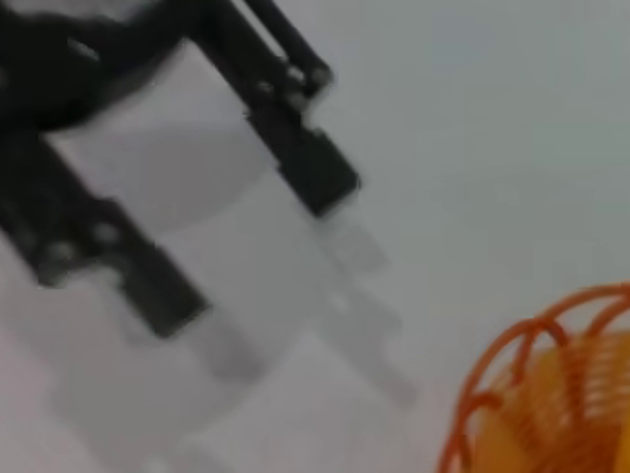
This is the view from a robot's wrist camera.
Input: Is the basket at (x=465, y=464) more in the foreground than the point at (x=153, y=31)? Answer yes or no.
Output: No.
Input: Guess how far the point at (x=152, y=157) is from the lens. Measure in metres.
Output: About 0.349 metres.
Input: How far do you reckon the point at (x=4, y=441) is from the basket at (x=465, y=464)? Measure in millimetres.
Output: About 118 millimetres.
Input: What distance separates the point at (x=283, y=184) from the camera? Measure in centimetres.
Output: About 34.7 centimetres.
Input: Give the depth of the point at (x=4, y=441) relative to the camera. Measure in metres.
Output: About 0.298 metres.
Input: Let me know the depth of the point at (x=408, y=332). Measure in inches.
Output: About 12.7 inches.
